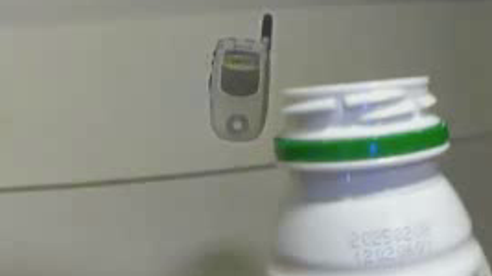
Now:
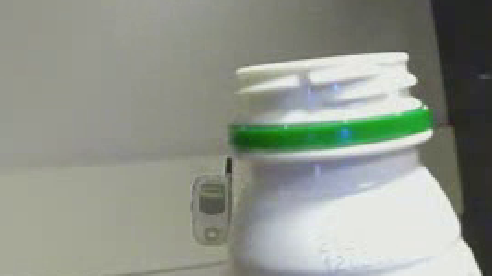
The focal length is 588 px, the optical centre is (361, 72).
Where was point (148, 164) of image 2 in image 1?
[161, 21]
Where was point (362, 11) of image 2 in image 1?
out of view
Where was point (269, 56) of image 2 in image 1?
out of view
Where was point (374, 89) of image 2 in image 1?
moved
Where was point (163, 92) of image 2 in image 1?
out of view
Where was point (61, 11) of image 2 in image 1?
out of view
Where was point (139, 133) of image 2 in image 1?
out of view
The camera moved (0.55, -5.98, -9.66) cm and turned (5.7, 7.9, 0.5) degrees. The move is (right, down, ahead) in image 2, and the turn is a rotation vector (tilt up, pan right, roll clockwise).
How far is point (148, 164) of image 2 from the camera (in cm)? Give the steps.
In image 1: (161, 21)
Lens distortion: too large to triangulate
Estimated depth ~ 31.6 cm
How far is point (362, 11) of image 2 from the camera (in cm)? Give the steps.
In image 1: out of view, so can't triangulate
Estimated depth ~ 40.5 cm
